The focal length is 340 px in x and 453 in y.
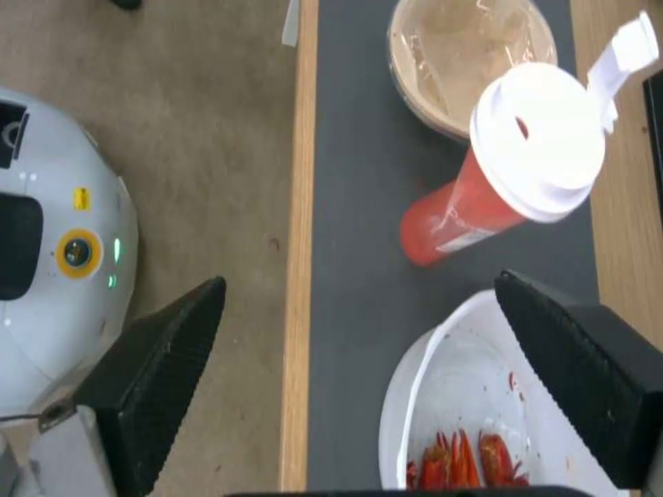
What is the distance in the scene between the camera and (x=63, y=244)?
742 mm

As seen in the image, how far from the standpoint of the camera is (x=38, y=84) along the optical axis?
3.373ft

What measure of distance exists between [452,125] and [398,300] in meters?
0.149

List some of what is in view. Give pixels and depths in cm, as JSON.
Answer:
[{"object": "bowl", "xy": [456, 415], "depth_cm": 37.2}]

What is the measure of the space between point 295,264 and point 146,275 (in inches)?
34.14

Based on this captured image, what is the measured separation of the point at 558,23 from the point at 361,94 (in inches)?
13.81

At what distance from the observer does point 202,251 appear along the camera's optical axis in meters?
1.085

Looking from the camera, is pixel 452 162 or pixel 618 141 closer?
pixel 452 162

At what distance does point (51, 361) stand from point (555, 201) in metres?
0.944

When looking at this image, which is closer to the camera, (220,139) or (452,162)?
(452,162)

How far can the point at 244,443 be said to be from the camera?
103.2 cm

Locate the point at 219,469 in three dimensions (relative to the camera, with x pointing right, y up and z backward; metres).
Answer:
(-0.341, -0.503, -1.004)

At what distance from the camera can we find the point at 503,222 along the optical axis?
0.762 ft

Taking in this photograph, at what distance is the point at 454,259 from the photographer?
1.309 feet

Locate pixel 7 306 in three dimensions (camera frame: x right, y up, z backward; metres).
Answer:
(-0.689, -0.095, -0.704)

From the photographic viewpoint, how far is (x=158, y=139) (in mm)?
1097

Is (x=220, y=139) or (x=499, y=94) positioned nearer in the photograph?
(x=499, y=94)

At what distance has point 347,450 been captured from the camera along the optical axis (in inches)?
13.22
